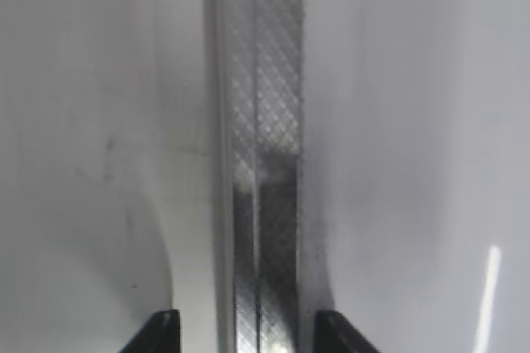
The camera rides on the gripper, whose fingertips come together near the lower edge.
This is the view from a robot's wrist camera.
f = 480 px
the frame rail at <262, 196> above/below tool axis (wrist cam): 0.04 metres up
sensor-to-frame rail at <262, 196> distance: 0.11 metres
